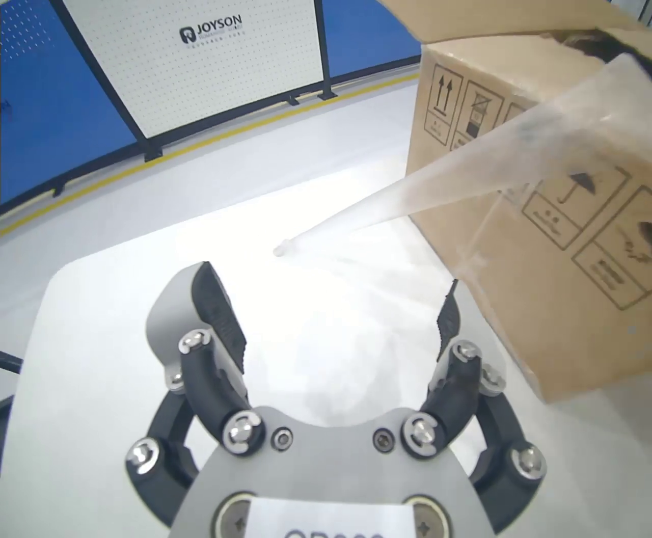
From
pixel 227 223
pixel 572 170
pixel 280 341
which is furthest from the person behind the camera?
pixel 227 223

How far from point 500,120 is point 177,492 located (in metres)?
0.203

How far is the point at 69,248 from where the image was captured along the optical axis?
1224 millimetres

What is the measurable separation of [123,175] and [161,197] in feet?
1.771

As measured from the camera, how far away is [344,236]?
0.931 feet

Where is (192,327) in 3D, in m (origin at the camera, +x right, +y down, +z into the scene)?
(-0.045, 0.019, 0.077)

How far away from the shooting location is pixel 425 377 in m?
0.189

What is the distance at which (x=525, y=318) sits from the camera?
0.514ft

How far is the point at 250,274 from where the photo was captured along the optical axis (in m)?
0.267

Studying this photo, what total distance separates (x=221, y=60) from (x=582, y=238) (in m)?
2.220

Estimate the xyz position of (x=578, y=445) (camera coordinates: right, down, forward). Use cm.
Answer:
(17.2, 12.3, 15.0)

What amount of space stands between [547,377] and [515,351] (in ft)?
0.088

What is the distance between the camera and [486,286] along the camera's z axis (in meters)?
0.190

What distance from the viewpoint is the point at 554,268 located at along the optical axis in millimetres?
126

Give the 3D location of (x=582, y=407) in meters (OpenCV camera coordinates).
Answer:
(0.185, 0.103, 0.162)

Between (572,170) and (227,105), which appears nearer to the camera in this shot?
(572,170)

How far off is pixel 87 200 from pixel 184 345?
213.3 centimetres

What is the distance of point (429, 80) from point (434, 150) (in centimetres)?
5.2

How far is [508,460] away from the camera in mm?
64

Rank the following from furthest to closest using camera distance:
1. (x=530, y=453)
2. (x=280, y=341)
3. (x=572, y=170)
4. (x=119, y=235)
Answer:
1. (x=119, y=235)
2. (x=280, y=341)
3. (x=572, y=170)
4. (x=530, y=453)

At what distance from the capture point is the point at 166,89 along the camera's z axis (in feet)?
5.078

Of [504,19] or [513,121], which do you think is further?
[504,19]
